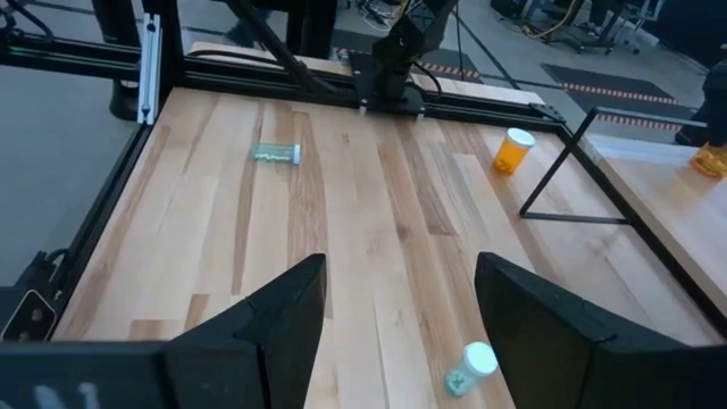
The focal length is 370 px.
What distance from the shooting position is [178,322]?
327 millimetres

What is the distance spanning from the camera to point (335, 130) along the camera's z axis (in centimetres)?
59.2

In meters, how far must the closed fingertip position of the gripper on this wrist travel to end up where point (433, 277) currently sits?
0.328

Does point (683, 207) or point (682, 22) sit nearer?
point (683, 207)

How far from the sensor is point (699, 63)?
176.21 inches

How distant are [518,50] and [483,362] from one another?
4.158 meters

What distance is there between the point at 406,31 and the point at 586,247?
1.368 feet

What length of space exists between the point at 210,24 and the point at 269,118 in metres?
2.057

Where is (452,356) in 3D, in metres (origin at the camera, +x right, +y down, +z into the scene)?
(0.082, 0.147, 0.360)

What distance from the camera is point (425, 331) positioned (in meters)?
0.374

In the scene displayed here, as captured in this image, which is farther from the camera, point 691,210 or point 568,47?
point 568,47

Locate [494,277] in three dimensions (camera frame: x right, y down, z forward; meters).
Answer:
(0.032, 0.018, 0.092)

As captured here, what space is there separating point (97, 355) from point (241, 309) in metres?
0.035

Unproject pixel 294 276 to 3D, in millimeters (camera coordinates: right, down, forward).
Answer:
(-17, 17, 87)

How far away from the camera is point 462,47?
3.527 metres

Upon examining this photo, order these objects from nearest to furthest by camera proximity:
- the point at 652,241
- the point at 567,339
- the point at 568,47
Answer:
the point at 567,339, the point at 652,241, the point at 568,47

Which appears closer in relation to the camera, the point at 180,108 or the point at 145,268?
the point at 145,268

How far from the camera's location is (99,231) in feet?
1.226

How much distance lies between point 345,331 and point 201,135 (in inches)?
13.49

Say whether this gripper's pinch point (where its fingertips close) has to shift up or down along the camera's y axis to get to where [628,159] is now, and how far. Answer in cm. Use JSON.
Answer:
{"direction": "up", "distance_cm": 7.1}

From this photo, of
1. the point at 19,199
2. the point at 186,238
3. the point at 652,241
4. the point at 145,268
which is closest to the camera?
the point at 145,268

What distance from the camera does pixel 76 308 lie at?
0.316m

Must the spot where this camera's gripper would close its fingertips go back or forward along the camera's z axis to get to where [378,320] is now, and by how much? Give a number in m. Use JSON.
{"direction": "forward", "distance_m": 0.262}

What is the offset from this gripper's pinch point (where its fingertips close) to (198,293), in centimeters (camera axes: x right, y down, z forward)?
(-17.3, 6.5, 24.0)

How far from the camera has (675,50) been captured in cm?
469.5

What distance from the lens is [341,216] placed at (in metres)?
0.463

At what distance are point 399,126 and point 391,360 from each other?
41.3cm
